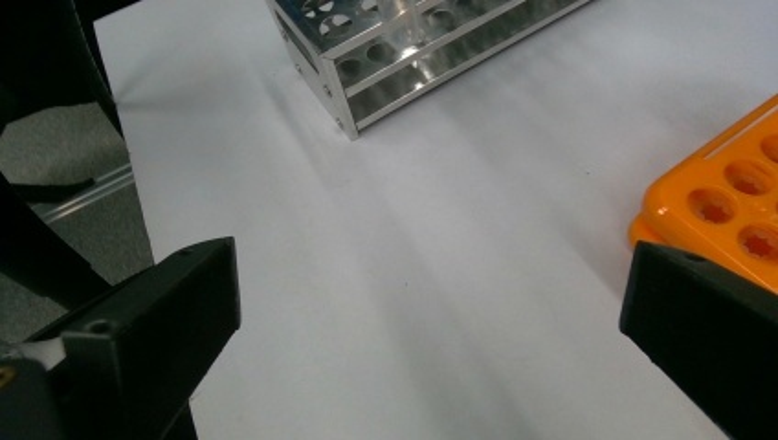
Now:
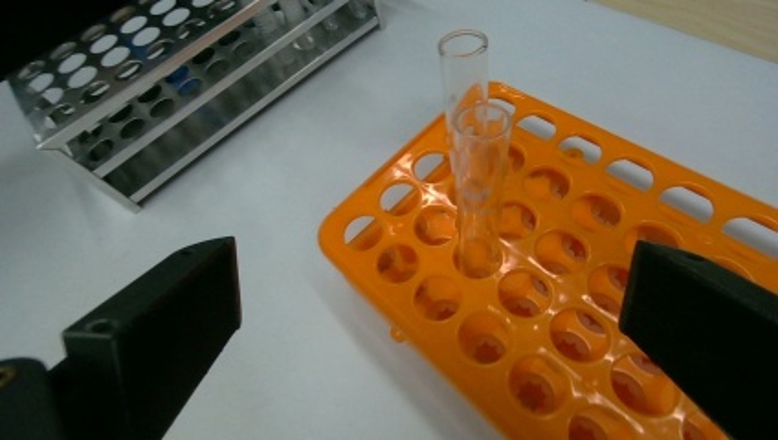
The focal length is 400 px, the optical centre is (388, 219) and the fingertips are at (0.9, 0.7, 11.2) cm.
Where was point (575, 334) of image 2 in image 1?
out of view
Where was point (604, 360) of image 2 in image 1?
out of view
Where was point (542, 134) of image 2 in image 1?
out of view
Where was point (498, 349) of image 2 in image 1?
out of view
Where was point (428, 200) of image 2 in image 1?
out of view
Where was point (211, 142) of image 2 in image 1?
[455, 71]
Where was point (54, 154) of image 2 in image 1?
[328, 64]
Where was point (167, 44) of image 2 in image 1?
out of view
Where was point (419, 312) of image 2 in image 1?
out of view
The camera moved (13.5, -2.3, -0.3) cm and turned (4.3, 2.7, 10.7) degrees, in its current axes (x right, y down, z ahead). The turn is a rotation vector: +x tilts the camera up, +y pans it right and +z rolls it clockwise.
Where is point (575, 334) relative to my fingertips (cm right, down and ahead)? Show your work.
In image 1: out of view, so can't triangulate
Depth by eye ≈ 13.6 cm
Right of the camera = (x − centre x) × depth / focal length = (575 − 388) × 13.6 / 400 = 6.4 cm
Down from the camera = (y − centre y) × depth / focal length = (334 − 219) × 13.6 / 400 = 3.9 cm
From the fingertips = (right, down, depth) − fingertips = (6.4, 3.9, 13.6) − (0.9, 0.7, 11.2) = (5.5, 3.2, 2.4) cm
Between the fingers? no
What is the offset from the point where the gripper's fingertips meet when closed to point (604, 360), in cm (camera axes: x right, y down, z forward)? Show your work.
In image 1: out of view, so can't triangulate
Depth by eye ≈ 12.9 cm
Right of the camera = (x − centre x) × depth / focal length = (604 − 388) × 12.9 / 400 = 7.0 cm
Down from the camera = (y − centre y) × depth / focal length = (360 − 219) × 12.9 / 400 = 4.5 cm
From the fingertips = (right, down, depth) − fingertips = (7.0, 4.5, 12.9) − (0.9, 0.7, 11.2) = (6.1, 3.8, 1.7) cm
Between the fingers? no
